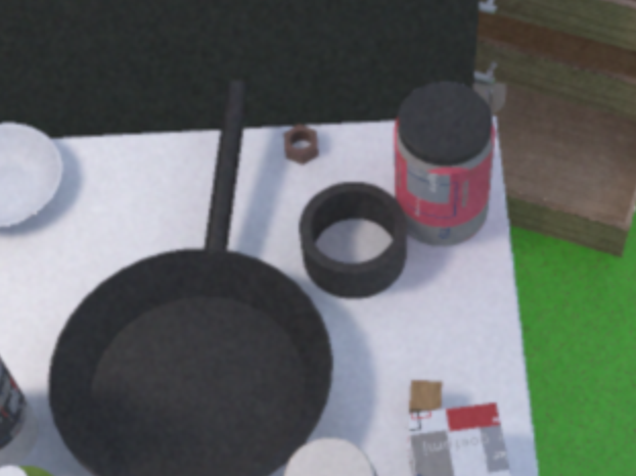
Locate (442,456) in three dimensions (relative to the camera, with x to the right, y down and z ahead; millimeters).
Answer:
(99, 174, 1030)

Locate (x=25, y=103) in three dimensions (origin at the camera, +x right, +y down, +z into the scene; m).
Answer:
(-0.353, -0.162, 1.631)

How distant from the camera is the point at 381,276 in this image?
1165 mm

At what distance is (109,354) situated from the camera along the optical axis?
3.831ft

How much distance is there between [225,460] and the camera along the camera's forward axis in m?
1.11

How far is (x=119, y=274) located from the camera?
116.4cm

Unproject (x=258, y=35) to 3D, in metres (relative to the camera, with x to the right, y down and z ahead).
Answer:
(-0.067, -0.232, 1.534)

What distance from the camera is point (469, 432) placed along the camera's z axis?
3.411ft

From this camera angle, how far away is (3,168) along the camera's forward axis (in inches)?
50.41

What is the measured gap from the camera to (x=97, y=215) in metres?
1.25

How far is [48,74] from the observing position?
1586 millimetres

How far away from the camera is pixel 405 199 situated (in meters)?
1.17
